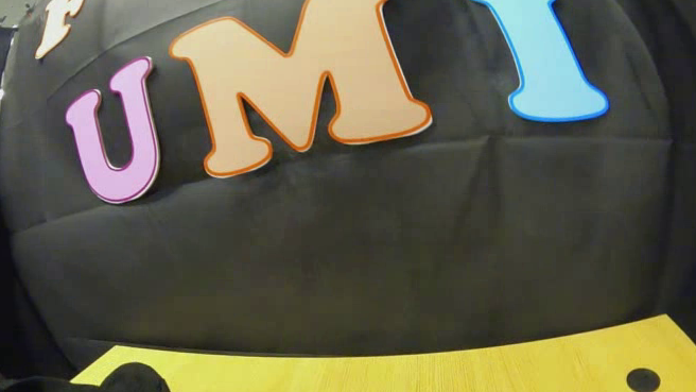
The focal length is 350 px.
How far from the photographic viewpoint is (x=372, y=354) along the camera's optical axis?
52.3 centimetres

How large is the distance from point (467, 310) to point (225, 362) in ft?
1.40

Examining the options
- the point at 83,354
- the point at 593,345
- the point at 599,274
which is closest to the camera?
the point at 593,345

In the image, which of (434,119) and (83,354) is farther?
(83,354)

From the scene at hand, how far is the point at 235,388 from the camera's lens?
43.7cm

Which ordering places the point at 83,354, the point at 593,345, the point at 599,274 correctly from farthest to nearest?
1. the point at 83,354
2. the point at 599,274
3. the point at 593,345

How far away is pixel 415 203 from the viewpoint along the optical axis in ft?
1.64

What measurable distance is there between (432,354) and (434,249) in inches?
7.23

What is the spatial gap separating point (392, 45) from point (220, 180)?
1.185ft

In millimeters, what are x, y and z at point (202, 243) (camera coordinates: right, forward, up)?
(-252, 566, -85)

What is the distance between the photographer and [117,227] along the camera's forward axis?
0.60 metres

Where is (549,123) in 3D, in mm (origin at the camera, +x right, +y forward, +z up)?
(295, 452, 143)

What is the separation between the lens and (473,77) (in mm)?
468

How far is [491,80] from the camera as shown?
0.46 metres

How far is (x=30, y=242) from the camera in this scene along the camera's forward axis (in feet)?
2.19

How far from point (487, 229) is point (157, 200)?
0.56 m

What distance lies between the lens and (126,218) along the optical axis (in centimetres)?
59.1

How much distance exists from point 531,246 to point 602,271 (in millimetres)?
145

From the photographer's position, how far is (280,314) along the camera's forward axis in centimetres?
55.0

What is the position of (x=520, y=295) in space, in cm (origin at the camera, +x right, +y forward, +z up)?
(27.1, 47.4, -15.4)

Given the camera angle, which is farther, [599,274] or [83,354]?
[83,354]

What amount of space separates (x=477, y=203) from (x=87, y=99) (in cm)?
78.8
